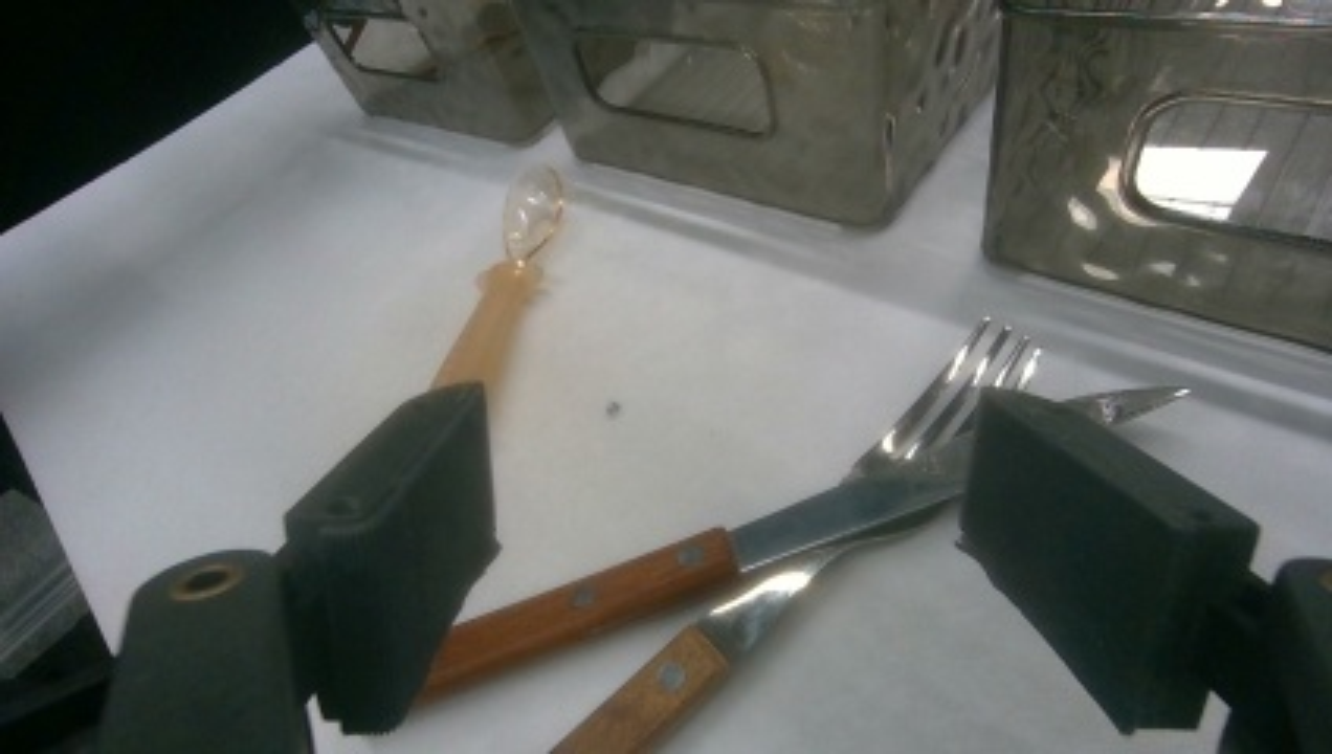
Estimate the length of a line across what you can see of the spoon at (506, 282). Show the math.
Real size ≈ 2.0 cm
Opposite edges: (483, 273), (532, 293)
Size in pixels = sqrt((532 - 483)^2 + (293 - 273)^2) = 53 px
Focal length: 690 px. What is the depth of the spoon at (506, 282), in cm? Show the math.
Distance = focal length * real size / size in pixels = 690 * 2.0 / 53 = 26.0 cm
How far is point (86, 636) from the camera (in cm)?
21.1
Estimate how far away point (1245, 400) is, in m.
0.160
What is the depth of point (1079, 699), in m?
0.132
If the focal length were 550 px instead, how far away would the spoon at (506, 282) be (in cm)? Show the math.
Distance = focal length * real size / size in pixels = 550 * 2.0 / 53 = 20.8 cm
